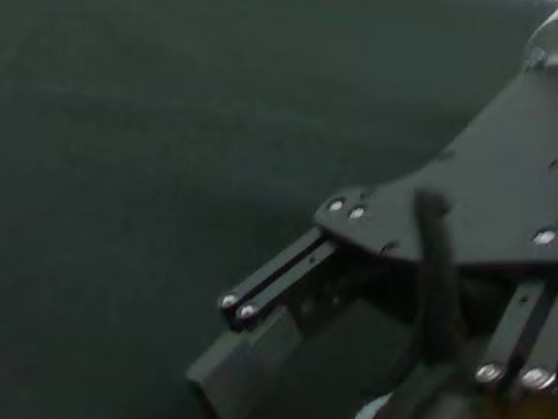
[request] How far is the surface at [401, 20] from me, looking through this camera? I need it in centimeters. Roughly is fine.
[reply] About 63 centimeters from the camera.
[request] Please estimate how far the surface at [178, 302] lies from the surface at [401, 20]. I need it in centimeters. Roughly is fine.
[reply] Roughly 30 centimeters in a straight line.
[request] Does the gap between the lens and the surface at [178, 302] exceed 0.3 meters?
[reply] Yes
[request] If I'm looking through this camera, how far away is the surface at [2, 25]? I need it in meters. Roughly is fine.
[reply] Roughly 0.55 meters from the viewpoint.
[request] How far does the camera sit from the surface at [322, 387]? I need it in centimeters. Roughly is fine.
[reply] Roughly 36 centimeters.
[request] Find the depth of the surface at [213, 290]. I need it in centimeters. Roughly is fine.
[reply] The depth is 39 centimeters.
